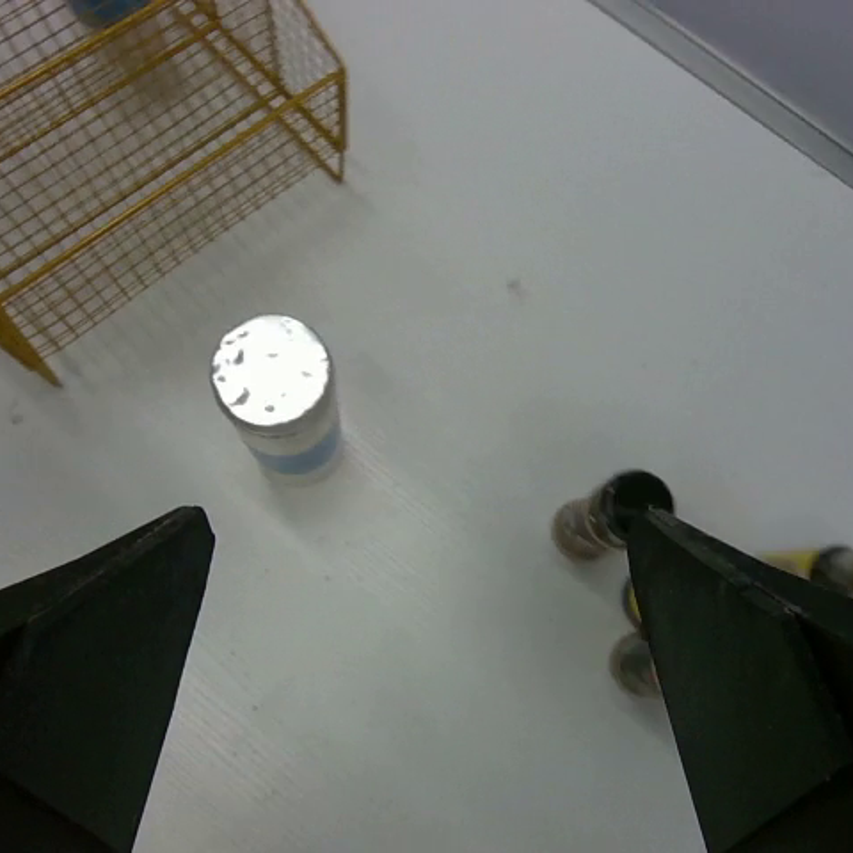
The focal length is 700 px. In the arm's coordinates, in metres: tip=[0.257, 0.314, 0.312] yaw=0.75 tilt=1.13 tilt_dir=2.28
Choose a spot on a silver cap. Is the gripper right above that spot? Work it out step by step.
Silver cap: pixel (269, 363)
Going straight down, the gripper lands at: (382, 590)
Gap right in the picture ≈ -0.057 m
Gap up in the picture ≈ 0.098 m
Picture right, in the arm's axes = (cos(yaw), sin(yaw)) = (cos(0.75), sin(0.75)) = (0.732, 0.682)
Picture up, in the arm's axes = (-sin(yaw), cos(yaw)) = (-0.682, 0.732)
Move = gap right × picture right + gap up × picture up = -0.057 × (0.732, 0.682) + 0.098 × (-0.682, 0.732) = (-0.109, 0.033) m
Target = tip + move = (0.257, 0.314) + (-0.109, 0.033) = (0.148, 0.347) m
Length of the move = √((-0.109)² + 0.033²) = 0.114 m
Lined up (within 0.02 m)? 0.114 ≥ 0.02, so no
